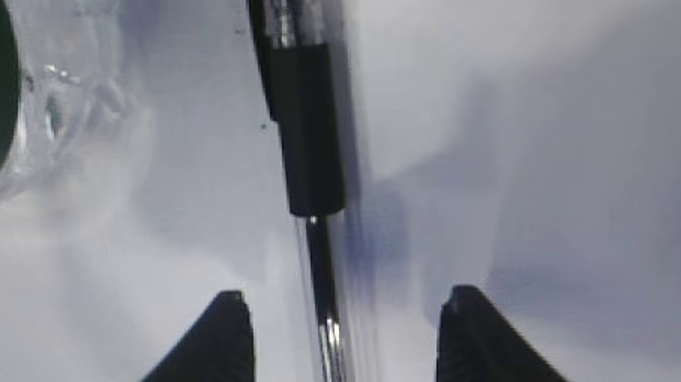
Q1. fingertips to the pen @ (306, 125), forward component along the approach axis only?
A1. Looks like 17 millimeters.

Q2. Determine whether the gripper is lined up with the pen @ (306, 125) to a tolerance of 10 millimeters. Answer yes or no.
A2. No.

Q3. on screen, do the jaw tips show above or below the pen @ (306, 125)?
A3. The jaw tips appear below the pen @ (306, 125) in the image.

